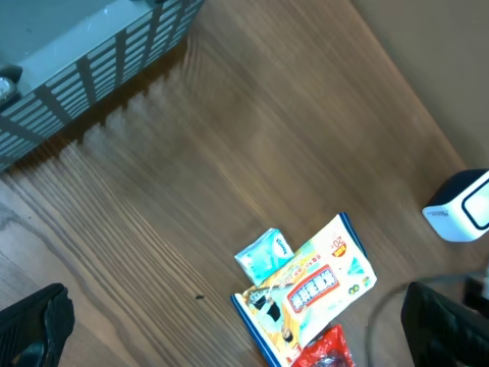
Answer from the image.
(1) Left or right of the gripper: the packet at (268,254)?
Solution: right
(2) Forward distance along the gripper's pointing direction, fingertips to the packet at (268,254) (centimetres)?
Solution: 31.3 centimetres
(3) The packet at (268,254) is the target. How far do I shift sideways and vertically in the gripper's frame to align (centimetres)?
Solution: right 4.3 centimetres and down 22.8 centimetres
